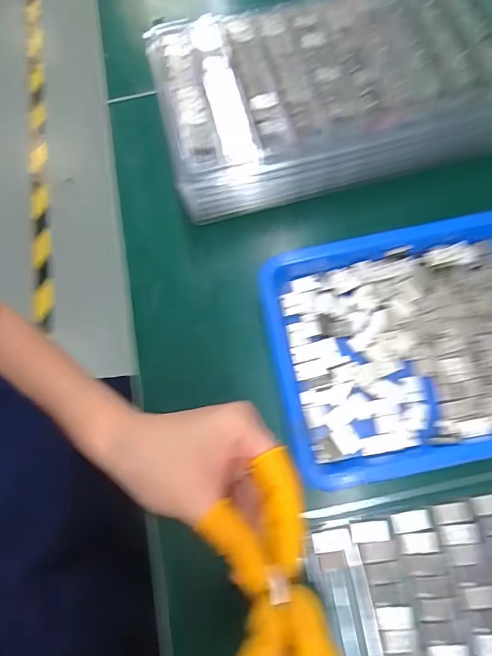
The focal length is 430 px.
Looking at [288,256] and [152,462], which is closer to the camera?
[152,462]

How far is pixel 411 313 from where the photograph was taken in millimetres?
327

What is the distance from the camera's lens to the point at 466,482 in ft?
0.994

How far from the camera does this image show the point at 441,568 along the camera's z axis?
0.286 m

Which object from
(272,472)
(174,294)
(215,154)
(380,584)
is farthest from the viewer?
(174,294)

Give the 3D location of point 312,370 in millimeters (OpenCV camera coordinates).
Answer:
(51, 32, 329)

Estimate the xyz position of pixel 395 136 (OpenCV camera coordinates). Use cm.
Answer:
(11.6, -14.8, 31.8)

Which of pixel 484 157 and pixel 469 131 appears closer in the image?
pixel 469 131

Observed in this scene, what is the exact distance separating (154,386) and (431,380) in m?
0.209

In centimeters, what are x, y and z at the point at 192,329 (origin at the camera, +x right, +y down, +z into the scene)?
(-4.3, 0.0, 35.7)

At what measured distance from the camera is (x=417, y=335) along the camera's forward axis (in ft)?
1.058

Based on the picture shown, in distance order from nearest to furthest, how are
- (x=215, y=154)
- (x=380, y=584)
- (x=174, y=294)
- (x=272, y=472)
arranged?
(x=272, y=472)
(x=380, y=584)
(x=215, y=154)
(x=174, y=294)

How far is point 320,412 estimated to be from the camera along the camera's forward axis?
0.319 meters

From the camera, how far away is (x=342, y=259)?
0.340 metres

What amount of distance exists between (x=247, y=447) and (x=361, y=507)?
121 millimetres

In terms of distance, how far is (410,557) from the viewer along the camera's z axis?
0.290 metres

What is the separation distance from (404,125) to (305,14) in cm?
14.2

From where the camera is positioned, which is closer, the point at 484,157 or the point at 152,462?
the point at 152,462

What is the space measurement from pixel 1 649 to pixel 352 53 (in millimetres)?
430

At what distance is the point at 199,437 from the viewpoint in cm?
24.6

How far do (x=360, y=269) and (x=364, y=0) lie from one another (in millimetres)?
236

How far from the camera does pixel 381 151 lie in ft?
1.089
